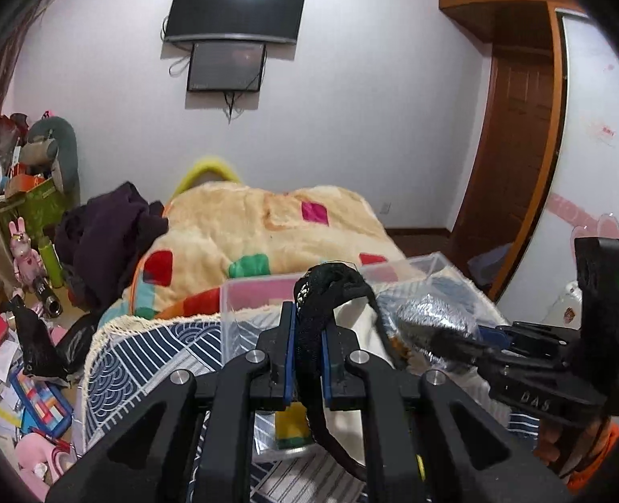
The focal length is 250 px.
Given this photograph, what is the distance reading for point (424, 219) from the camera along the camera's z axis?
209.6 centimetres

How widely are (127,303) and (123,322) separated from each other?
0.754ft

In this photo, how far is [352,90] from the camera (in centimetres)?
128.9

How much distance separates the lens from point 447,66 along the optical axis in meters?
1.31

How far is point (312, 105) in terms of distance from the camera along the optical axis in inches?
50.47

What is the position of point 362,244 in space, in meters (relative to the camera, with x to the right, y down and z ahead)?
(0.146, -0.021, 0.678)

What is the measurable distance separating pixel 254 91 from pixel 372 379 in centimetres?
139.4

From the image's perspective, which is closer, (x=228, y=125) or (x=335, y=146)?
(x=228, y=125)

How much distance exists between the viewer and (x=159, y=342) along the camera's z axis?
0.765 ft

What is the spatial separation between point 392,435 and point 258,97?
4.837 feet

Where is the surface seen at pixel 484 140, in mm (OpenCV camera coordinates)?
(1560, -985, 1626)

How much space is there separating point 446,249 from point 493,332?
2.15 metres

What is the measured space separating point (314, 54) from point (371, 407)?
1.58m

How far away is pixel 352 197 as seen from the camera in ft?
2.79

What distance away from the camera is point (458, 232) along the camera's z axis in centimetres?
206.7

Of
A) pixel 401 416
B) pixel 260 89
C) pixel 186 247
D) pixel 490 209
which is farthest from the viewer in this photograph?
pixel 490 209

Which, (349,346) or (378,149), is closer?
(349,346)

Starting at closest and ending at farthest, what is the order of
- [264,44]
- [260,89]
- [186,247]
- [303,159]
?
[186,247], [264,44], [260,89], [303,159]

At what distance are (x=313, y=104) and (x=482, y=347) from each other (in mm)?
1493

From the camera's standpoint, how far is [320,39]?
3.439ft

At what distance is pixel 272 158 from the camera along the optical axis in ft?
4.59

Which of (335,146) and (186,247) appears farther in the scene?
(335,146)

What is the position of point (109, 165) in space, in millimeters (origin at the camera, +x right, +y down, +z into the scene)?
(-1198, -505, 1044)
